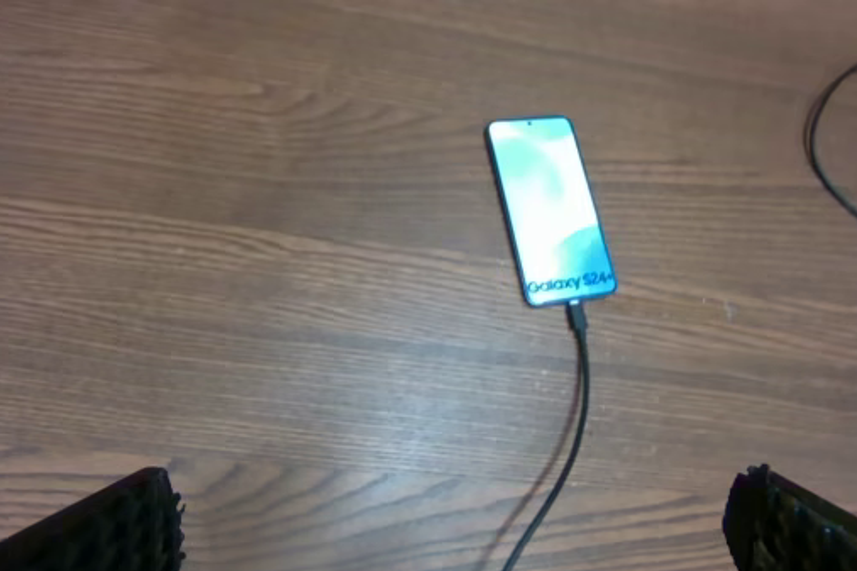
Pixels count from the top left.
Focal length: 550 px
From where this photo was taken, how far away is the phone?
16.8 inches
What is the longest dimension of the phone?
6.1 inches
